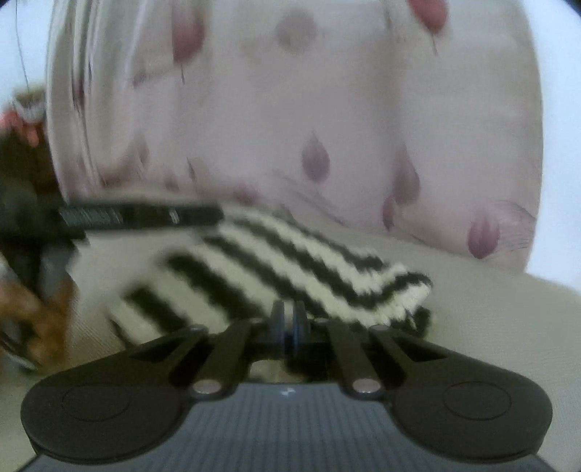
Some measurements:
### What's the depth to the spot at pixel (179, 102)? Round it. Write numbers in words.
seventeen inches

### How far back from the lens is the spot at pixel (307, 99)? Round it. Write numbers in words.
sixteen inches

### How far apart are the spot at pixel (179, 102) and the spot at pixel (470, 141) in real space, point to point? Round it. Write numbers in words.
twenty inches

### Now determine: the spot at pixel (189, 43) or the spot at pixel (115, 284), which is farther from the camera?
the spot at pixel (189, 43)

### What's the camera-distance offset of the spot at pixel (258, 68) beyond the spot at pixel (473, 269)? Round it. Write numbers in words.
three inches

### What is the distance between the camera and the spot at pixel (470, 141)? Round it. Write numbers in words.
eleven inches

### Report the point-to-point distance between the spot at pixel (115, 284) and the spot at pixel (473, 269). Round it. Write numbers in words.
nineteen inches

